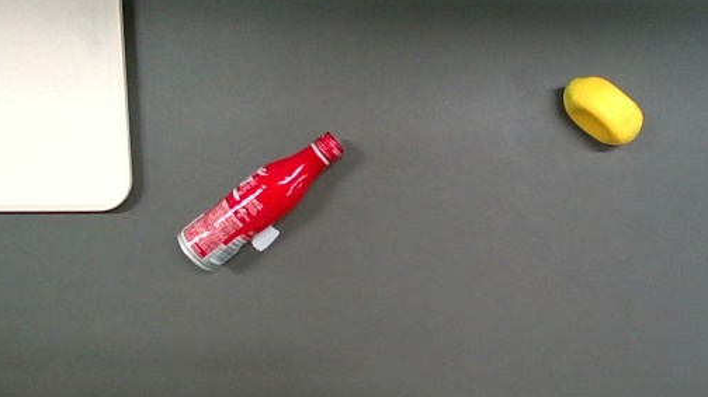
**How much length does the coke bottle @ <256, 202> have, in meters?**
Approximately 0.187 meters.

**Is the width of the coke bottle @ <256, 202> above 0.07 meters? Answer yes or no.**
no

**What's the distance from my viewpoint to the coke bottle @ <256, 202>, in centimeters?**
Roughly 53.3 centimeters from the viewpoint.

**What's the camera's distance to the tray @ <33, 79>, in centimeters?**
I'd say 57.0 centimeters.

